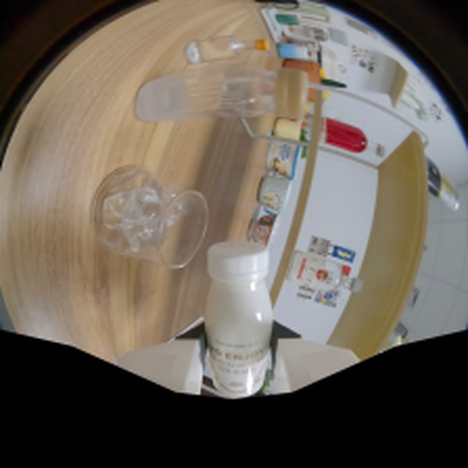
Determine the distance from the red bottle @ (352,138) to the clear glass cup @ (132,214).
That's roughly 24.9 centimeters.

